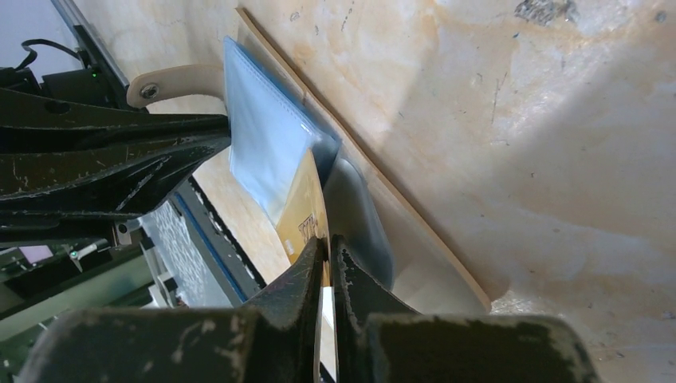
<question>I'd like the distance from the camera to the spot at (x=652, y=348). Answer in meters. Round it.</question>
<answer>0.08m</answer>
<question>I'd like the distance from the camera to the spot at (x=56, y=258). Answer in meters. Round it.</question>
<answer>3.46m</answer>
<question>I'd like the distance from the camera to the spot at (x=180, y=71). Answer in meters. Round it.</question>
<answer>0.20m</answer>
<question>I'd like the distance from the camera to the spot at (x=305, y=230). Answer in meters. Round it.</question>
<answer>0.17m</answer>
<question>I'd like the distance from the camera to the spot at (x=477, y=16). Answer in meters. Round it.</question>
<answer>0.08m</answer>
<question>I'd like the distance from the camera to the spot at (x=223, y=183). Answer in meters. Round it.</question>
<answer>0.27m</answer>
